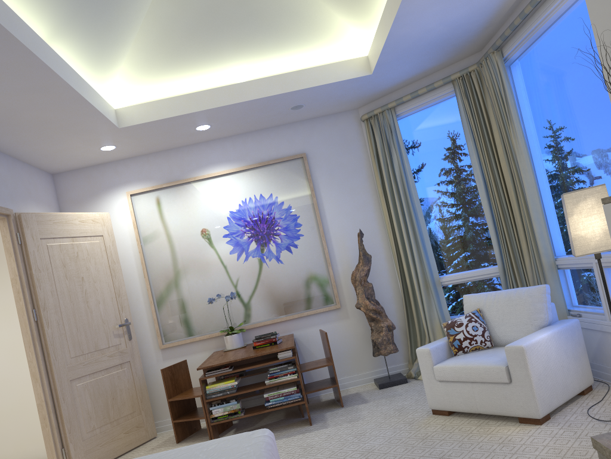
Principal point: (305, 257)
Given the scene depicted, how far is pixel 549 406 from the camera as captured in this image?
9.72 ft

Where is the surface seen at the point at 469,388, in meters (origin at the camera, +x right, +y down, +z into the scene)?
(1.00, 0.80, 3.24)

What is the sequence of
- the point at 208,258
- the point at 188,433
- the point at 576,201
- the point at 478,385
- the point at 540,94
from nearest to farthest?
the point at 576,201
the point at 478,385
the point at 540,94
the point at 188,433
the point at 208,258

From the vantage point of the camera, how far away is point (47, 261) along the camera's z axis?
4.06 m

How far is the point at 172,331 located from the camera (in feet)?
15.7

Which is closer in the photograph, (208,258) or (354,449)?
(354,449)

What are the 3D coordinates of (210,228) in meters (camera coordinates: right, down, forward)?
(-0.87, -0.27, 4.84)

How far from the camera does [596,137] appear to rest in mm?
3099

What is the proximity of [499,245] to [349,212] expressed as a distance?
137 centimetres

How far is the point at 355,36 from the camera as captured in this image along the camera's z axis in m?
4.09

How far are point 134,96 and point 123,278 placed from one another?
156 centimetres

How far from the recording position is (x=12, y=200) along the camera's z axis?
3.97m

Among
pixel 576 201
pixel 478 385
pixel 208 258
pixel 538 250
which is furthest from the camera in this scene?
pixel 208 258

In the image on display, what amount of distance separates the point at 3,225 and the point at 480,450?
3.54m

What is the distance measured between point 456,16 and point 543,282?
1.96 m

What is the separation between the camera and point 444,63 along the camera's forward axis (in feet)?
13.9

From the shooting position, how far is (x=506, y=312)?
11.3 ft

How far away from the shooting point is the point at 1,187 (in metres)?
3.86

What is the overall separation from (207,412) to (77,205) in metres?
2.31

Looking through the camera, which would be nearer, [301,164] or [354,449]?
[354,449]

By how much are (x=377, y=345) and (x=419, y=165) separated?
1.62 metres

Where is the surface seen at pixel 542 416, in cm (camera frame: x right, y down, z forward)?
(131, 88, 291)

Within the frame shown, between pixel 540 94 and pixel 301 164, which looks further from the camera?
pixel 301 164
